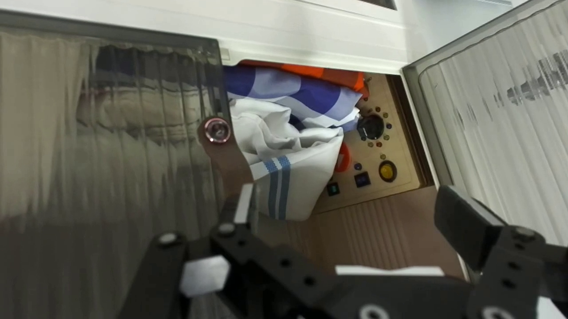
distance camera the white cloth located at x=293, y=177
Relative to the camera, the white cloth located at x=293, y=177 sits at a depth of 37.0 centimetres.
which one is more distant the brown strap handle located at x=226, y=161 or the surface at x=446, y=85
Of the brown strap handle located at x=226, y=161 and the surface at x=446, y=85, the camera is farther from the surface at x=446, y=85.
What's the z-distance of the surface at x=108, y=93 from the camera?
The distance from the camera to the surface at x=108, y=93 is 17.3 centimetres.
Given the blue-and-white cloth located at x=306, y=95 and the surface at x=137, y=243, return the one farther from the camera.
Looking at the blue-and-white cloth located at x=306, y=95 and the surface at x=137, y=243, the one further back is the blue-and-white cloth located at x=306, y=95.
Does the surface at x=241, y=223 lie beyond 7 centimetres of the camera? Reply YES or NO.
YES.
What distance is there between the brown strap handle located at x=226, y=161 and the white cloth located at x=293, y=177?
The actual distance between the brown strap handle located at x=226, y=161 and the white cloth located at x=293, y=177 is close to 19.4 centimetres.
